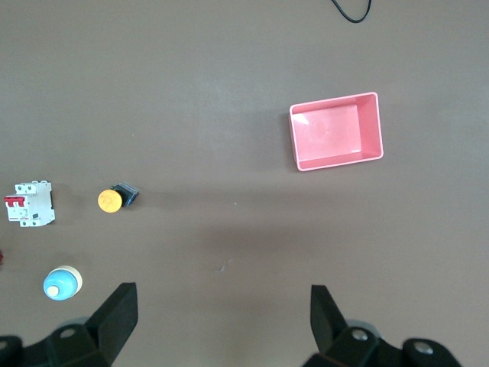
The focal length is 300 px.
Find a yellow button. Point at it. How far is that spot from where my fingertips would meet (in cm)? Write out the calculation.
Where the fingertips would meet: at (226, 292), depth ≈ 16.4 cm
Yellow button: at (109, 198), depth ≈ 48.7 cm
Forward = object depth − fingertip depth = 48.7 − 16.4 = 32.3 cm
Right of the fingertips ≈ -21.6 cm
Down from the fingertips ≈ -3.7 cm
Total distance = √(forward² + right² + down²) = √(32.3² + (-21.6)² + (-3.7)²) = 39.0 cm
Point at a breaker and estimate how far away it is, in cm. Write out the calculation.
Pixel: (29, 208)
Opposite edges: (26, 183), (31, 226)
Size in pixels = √((31 − 26)² + (226 − 183)²) = 43 px
True size ≈ 7.7 cm
Distance from the camera = focal length × true size ÷ size in pixels = 300 × 7.7 ÷ 43 = 53.7 cm
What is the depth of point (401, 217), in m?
0.573
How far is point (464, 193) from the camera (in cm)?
56.6
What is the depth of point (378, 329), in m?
0.606
